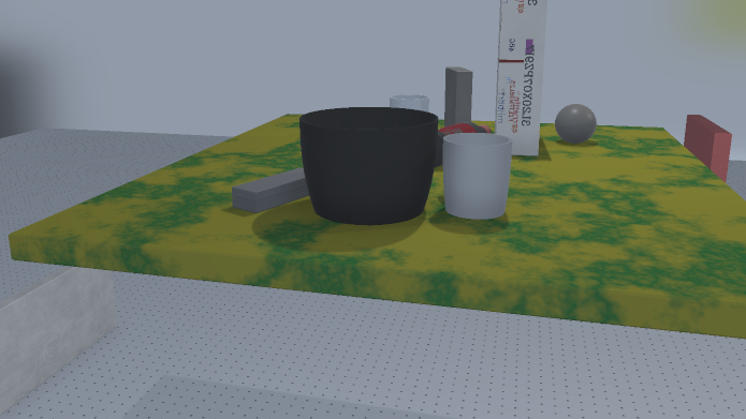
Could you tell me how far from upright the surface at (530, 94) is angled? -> 0°.
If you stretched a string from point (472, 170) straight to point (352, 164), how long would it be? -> 0.13 m.
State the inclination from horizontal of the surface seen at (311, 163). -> 84°.
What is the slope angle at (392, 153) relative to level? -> 88°.
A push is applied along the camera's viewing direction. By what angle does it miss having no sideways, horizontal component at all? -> 72°.
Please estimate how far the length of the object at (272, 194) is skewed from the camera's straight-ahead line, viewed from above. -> 36°.
